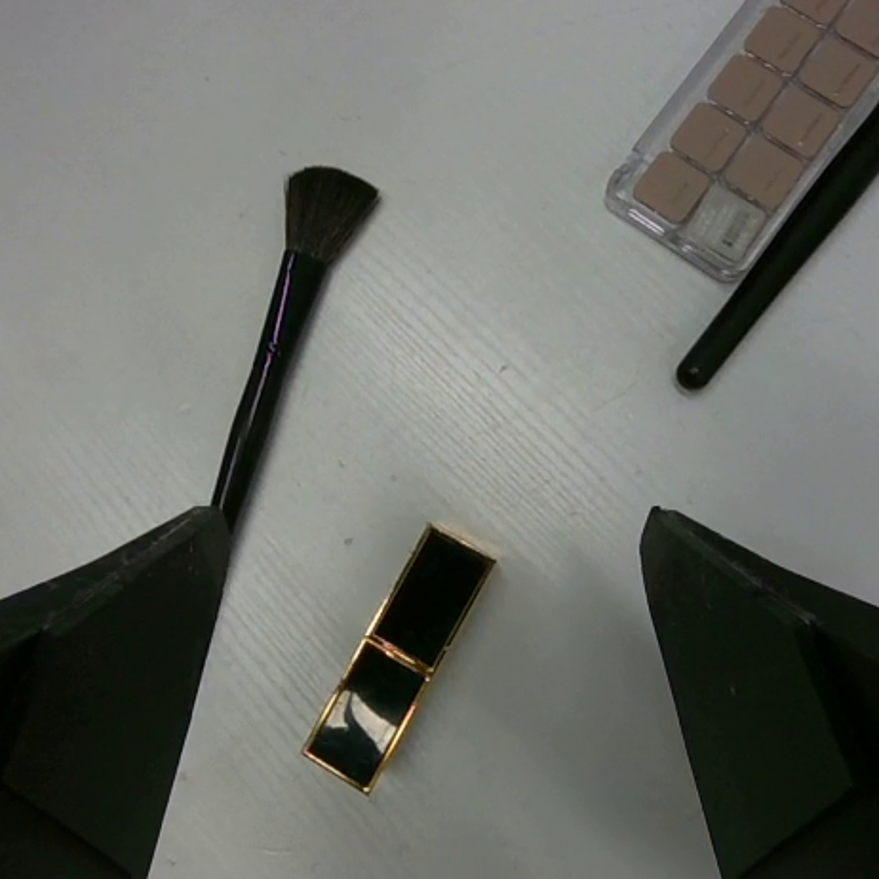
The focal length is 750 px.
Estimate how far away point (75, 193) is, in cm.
26.5
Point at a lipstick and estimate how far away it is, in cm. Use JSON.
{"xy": [402, 655], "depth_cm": 20.9}
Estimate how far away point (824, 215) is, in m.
0.232
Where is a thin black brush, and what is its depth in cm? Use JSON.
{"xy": [280, 339], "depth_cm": 24.2}
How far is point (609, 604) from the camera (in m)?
0.227
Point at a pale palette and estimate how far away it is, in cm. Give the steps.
Pixel: (788, 109)
Endpoints: (720, 38), (849, 137)
Span in pixels = sqrt((849 - 720)^2 + (137 - 38)^2) = 163 px
Physical span ≈ 5.3 cm
Depth = focal length * physical span / span in pixels = 750 * 5.3 / 163 = 24.4 cm
